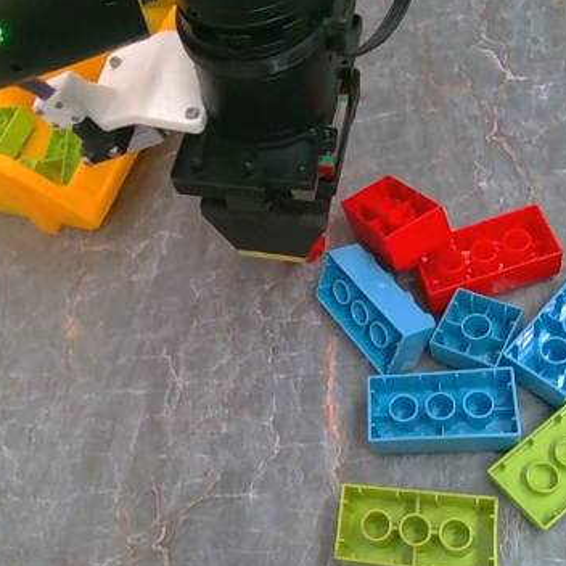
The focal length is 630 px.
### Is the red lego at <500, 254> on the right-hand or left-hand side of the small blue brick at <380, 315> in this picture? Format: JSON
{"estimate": "right"}

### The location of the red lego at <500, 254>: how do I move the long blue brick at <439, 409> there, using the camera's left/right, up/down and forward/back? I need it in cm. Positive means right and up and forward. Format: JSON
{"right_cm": 3.7, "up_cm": 7.3, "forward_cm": 2.3}

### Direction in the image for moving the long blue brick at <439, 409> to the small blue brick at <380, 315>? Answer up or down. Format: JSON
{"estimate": "up"}

